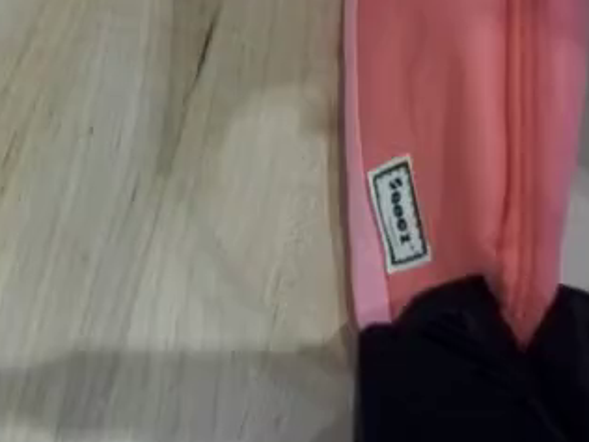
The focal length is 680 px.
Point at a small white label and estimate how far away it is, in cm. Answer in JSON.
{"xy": [394, 198], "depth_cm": 20.8}
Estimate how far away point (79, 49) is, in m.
0.273
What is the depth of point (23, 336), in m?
0.241
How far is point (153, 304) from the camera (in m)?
0.250
